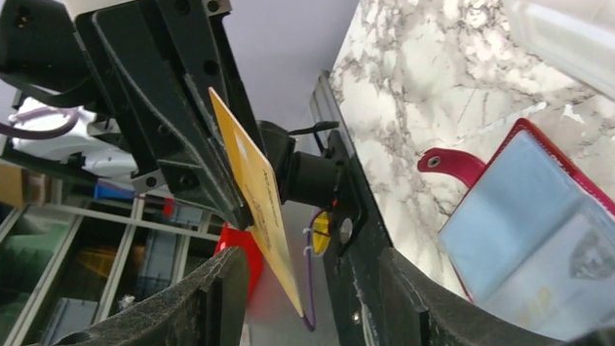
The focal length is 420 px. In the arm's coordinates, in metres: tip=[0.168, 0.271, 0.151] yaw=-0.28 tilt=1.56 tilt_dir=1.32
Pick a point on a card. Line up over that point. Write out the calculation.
Card: at (253, 173)
Where the gripper would land: (578, 314)
Offset right in the image ≈ 0.008 m, after correcting for the viewing angle (in raw pixels, the point is left of the landing spot)
Offset up in the image ≈ 0.021 m
Image right, in the arm's axes = (cos(yaw), sin(yaw)) = (cos(-0.28), sin(-0.28)) = (0.961, -0.276)
Image up, in the arm's axes = (-sin(yaw), cos(yaw)) = (0.276, 0.961)
Move = offset right · image right + offset up · image up = 0.008 · (0.961, -0.276) + 0.021 · (0.276, 0.961) = (0.013, 0.018) m
Goal = tip + move = (0.168, 0.271) + (0.013, 0.018) = (0.181, 0.289) m
Length of the move = √(0.013² + 0.018²) = 0.022 m
Already lined up (within 0.02 m)? 0.022 ≥ 0.02, so no
